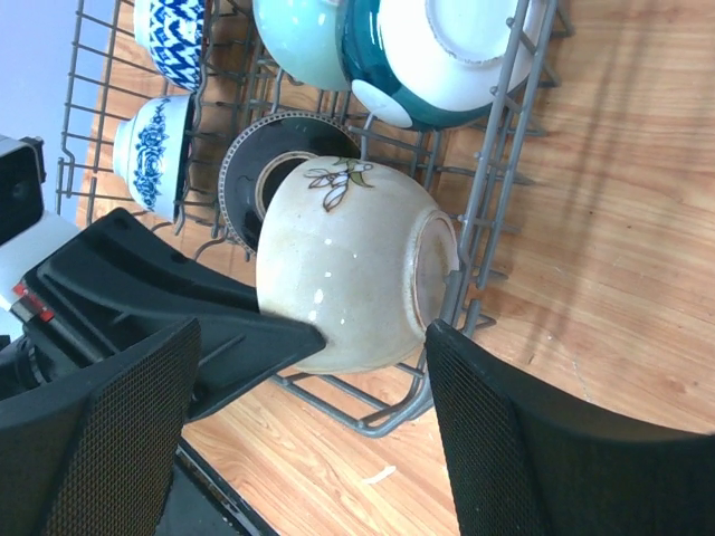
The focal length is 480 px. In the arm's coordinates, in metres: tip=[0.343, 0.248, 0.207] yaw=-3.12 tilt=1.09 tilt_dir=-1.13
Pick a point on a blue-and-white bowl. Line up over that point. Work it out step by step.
Blue-and-white bowl: at (162, 44)
Going straight down, the gripper lands at: (511, 316)
Offset right in the picture ≈ -0.240 m
Offset up in the picture ≈ 0.216 m
Picture right, in the arm's axes = (cos(yaw), sin(yaw)) = (cos(-3.12), sin(-3.12)) = (-1.000, -0.022)
Picture up, in the arm's axes = (-sin(yaw), cos(yaw)) = (0.022, -1.000)
Move = offset right · picture right + offset up · picture up = -0.240 · (-1.000, -0.022) + 0.216 · (0.022, -1.000) = (0.245, -0.211) m
Goal = tip + move = (0.343, 0.248) + (0.245, -0.211) = (0.588, 0.037) m
Distance to move = √(0.245² + (-0.211)²) = 0.323 m
Lined up to begin with (within 0.02 m)? 0.323 ≥ 0.02, so no
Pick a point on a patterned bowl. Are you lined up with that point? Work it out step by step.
Patterned bowl: at (152, 144)
Going straight down, the gripper lands at: (511, 316)
Offset right in the picture ≈ -0.249 m
Offset up in the picture ≈ 0.134 m
Picture right, in the arm's axes = (cos(yaw), sin(yaw)) = (cos(-3.12), sin(-3.12)) = (-1.000, -0.022)
Picture up, in the arm's axes = (-sin(yaw), cos(yaw)) = (0.022, -1.000)
Move = offset right · picture right + offset up · picture up = -0.249 · (-1.000, -0.022) + 0.134 · (0.022, -1.000) = (0.252, -0.129) m
Goal = tip + move = (0.343, 0.248) + (0.252, -0.129) = (0.595, 0.119) m
Distance to move = √(0.252² + (-0.129)²) = 0.283 m
Lined up (within 0.02 m)? 0.283 ≥ 0.02, so no
